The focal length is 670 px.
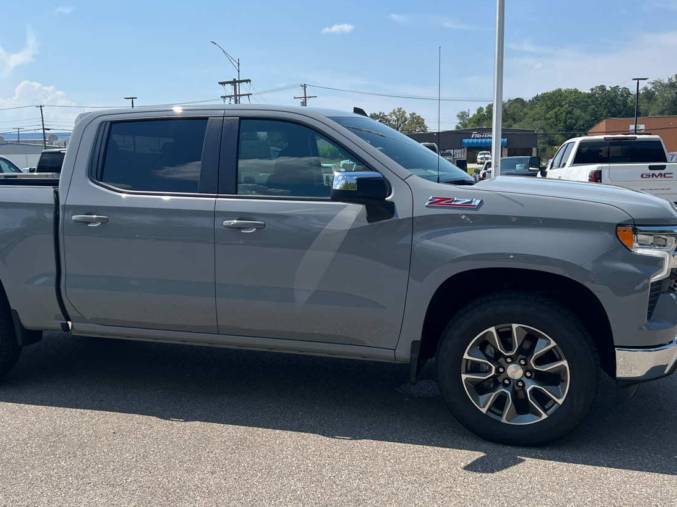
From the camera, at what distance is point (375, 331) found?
3.98m

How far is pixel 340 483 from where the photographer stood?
341cm

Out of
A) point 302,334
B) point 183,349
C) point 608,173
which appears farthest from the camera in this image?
point 608,173

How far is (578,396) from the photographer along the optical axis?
3692 millimetres

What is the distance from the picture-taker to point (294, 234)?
3.98m

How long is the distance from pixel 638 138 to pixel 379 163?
10.6 metres

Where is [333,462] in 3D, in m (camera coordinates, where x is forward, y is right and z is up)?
(3.65, -0.03, -1.13)

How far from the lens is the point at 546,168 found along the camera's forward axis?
14367 mm

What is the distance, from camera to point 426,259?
151 inches

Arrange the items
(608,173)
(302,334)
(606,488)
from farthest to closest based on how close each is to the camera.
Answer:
(608,173)
(302,334)
(606,488)

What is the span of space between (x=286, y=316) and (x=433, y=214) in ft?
3.51

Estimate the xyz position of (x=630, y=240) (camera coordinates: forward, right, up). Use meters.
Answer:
(3.63, 1.53, 0.07)

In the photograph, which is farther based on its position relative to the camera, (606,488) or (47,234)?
(47,234)

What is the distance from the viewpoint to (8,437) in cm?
390

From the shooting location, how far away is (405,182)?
393cm

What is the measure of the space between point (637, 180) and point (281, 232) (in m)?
8.64

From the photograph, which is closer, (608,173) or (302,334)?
(302,334)

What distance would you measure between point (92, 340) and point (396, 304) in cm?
350

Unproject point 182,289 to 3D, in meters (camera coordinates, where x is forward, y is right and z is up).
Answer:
(4.21, -0.99, -0.23)

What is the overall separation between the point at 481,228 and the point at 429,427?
4.20 feet

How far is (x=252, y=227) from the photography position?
13.2 ft

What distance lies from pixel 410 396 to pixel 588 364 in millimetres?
1380
